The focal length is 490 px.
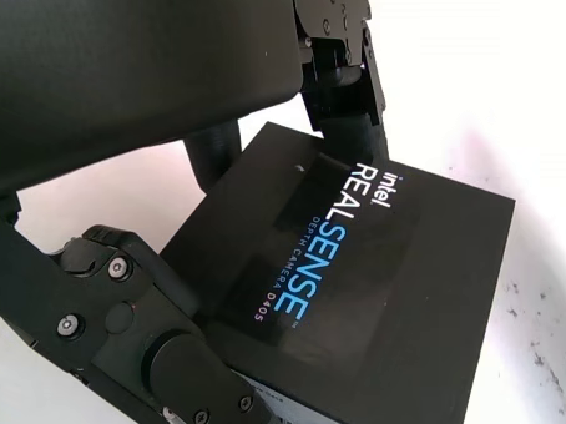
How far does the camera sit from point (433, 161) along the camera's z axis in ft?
1.262

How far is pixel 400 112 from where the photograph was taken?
415 mm

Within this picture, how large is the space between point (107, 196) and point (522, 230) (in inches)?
11.31

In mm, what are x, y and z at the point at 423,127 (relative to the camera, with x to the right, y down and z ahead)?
(116, -70, 410)

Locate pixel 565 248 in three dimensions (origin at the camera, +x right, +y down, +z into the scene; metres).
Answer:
(0.201, 0.026, 0.357)

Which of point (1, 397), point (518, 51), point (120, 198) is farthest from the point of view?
point (518, 51)

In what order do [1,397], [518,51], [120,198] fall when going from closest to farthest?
[1,397], [120,198], [518,51]

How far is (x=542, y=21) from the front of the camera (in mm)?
601

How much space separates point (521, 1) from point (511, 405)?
546 millimetres

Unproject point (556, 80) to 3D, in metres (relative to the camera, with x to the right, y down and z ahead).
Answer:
(0.283, -0.136, 0.513)

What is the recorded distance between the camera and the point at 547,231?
1.198 feet

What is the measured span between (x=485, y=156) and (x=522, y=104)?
0.107 metres

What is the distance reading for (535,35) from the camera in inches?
22.55

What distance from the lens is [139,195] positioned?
293 millimetres

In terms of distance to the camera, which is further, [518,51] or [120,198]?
[518,51]

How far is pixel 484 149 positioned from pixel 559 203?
70mm

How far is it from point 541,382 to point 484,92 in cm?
28.0

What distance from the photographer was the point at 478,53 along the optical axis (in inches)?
20.18

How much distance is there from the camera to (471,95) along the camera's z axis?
45.7 centimetres

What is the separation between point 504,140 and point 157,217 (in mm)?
304

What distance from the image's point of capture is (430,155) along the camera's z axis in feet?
1.277

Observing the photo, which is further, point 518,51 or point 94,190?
point 518,51
